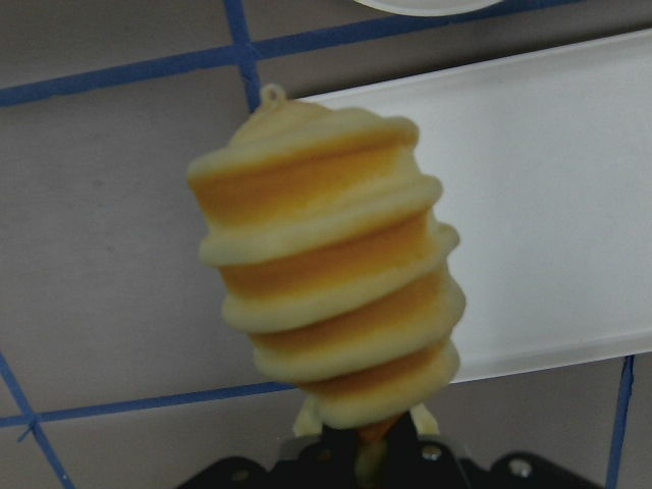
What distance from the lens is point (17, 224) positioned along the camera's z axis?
1.012 feet

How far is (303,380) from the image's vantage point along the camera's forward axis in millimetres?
118

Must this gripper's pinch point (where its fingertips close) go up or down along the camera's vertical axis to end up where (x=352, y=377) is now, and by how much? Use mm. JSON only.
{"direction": "up", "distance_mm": 25}

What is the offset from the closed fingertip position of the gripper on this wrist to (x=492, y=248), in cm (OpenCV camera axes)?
(9.8, -5.5, 15.9)

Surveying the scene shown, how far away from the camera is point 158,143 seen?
28.7cm

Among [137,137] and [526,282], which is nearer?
[137,137]

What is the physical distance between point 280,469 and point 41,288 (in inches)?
11.46

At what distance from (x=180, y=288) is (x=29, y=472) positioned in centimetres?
24.4

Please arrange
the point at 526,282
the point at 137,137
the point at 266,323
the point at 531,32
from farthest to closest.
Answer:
1. the point at 526,282
2. the point at 137,137
3. the point at 531,32
4. the point at 266,323

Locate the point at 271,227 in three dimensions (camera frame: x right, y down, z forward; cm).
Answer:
(-1.4, -0.3, 10.8)

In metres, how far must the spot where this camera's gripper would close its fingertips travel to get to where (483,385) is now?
0.244

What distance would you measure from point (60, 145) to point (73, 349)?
15.7 centimetres

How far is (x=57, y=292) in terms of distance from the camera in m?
0.331

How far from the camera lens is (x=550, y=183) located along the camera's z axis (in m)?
0.300

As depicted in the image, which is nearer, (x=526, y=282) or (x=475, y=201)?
(x=475, y=201)

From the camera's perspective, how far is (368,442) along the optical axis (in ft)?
0.409

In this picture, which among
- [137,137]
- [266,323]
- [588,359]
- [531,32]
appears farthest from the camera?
[588,359]

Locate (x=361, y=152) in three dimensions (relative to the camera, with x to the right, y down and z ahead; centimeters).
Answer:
(0.7, -2.1, 11.1)

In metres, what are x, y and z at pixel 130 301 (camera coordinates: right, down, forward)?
(-0.143, 0.043, 0.335)

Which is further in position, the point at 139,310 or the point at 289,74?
the point at 139,310

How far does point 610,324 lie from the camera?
1.137 ft

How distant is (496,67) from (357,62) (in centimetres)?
8.0

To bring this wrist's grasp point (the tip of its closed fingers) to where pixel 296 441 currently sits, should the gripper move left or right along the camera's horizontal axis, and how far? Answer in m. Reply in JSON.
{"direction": "left", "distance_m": 0.020}

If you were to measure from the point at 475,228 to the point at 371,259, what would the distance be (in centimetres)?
22.0

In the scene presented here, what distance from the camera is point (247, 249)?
10.8cm

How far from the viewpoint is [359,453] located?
0.406ft

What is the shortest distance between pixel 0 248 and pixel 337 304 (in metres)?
0.306
